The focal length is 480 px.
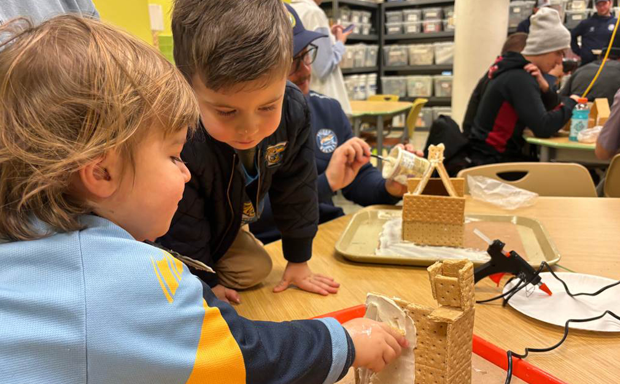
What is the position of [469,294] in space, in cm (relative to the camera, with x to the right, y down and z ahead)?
(18, 12, 55)

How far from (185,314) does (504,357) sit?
446 millimetres

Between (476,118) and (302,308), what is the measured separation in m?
2.37

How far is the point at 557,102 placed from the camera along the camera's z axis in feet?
9.41

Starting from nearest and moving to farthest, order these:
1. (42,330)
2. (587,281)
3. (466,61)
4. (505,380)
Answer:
1. (42,330)
2. (505,380)
3. (587,281)
4. (466,61)

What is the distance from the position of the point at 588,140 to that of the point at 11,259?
8.72ft

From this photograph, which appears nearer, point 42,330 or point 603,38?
point 42,330

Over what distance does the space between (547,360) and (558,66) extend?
2931 millimetres

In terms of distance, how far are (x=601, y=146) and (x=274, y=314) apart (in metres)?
1.98

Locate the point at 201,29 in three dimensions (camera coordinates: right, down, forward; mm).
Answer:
(-164, -245, 723)

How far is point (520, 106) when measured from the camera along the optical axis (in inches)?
105

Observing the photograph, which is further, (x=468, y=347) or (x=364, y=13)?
(x=364, y=13)

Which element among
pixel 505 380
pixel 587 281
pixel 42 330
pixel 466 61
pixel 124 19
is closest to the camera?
pixel 42 330

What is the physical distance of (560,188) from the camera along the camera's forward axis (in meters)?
1.66

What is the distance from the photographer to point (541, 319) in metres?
0.76

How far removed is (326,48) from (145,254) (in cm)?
286

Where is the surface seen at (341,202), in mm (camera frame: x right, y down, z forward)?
(249, 86, 3852)

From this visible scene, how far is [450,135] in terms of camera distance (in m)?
2.73

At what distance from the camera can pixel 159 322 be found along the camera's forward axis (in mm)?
451

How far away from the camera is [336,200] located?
12.8 feet

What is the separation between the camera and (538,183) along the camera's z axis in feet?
5.49

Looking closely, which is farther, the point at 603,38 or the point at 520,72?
the point at 603,38

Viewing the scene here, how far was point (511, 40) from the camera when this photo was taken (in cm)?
309
